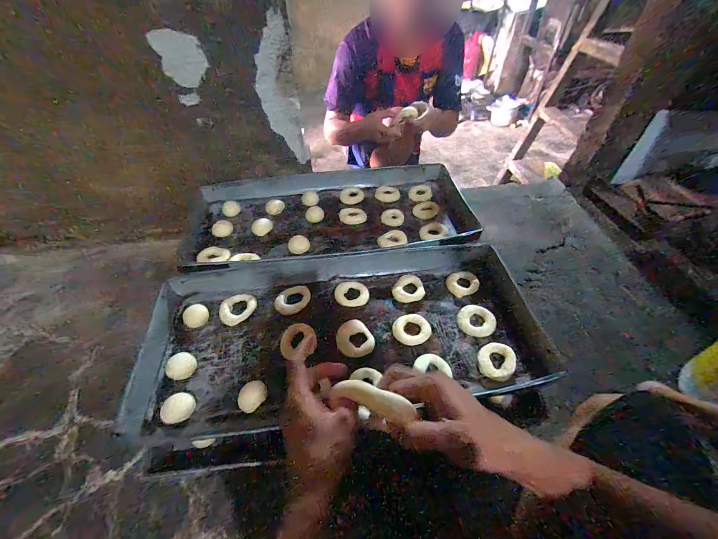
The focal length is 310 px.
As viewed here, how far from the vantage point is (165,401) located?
59.1 cm

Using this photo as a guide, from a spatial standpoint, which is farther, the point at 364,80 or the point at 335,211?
the point at 364,80

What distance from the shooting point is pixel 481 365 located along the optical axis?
0.65m

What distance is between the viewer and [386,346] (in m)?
0.68

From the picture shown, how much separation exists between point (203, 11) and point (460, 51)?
781mm

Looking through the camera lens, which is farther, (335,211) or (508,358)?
(335,211)

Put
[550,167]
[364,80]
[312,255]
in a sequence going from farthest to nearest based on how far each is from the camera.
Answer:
[550,167] → [364,80] → [312,255]

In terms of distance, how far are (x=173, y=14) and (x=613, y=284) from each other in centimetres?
110.8

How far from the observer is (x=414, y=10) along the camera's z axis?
973 millimetres

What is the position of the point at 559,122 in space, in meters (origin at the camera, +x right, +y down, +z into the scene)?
(1.129, -0.831, 1.754)

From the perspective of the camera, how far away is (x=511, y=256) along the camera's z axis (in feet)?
4.71

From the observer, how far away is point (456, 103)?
116.0 centimetres

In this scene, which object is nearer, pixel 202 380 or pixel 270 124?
pixel 202 380

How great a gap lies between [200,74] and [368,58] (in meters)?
0.54

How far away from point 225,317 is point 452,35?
3.590 ft

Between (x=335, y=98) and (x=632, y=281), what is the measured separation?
1.00 m

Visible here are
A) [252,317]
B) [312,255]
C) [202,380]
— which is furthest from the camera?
[312,255]

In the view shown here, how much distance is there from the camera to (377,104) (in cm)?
113.2

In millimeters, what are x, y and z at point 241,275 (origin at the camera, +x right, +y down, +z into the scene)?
(-313, 15, 832)

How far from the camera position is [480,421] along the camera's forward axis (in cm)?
29.6

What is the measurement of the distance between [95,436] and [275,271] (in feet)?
1.56

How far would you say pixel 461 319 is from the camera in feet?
2.38

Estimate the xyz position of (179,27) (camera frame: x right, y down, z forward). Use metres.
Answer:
(-0.441, -0.594, 0.764)
